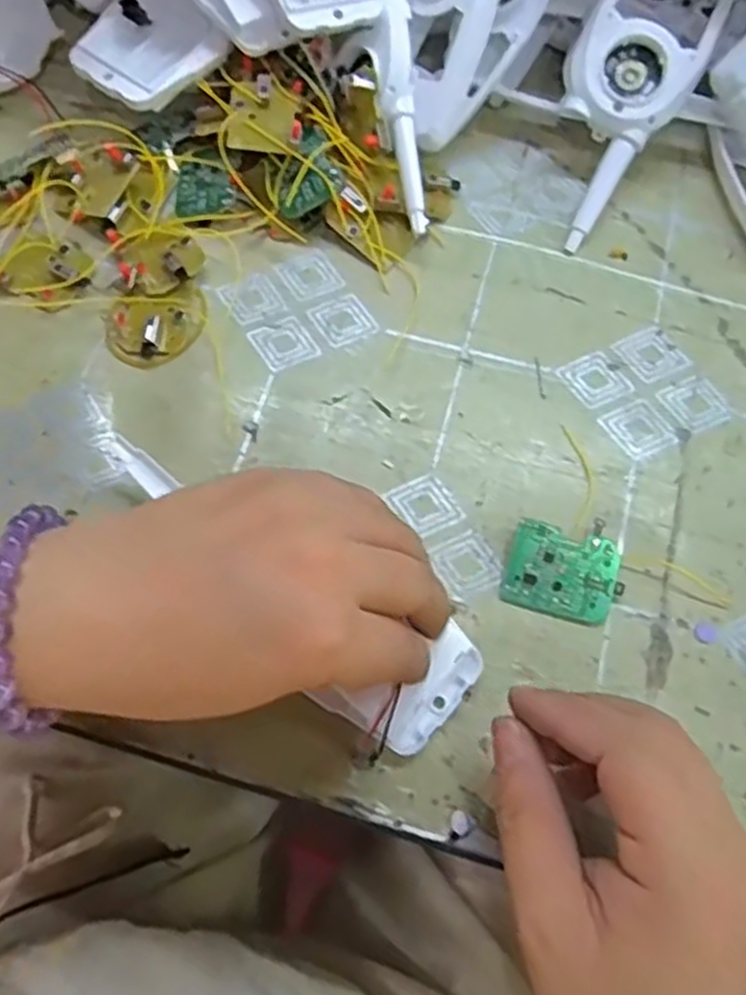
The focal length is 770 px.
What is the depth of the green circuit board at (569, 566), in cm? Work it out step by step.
Edges: (499, 587), (624, 587)
Physical size ≈ 5.0 cm
Size in the image = 624 - 499 = 125 px
Depth = focal length · physical size / size in the image = 770 · 5.0 / 125 = 30.8 cm
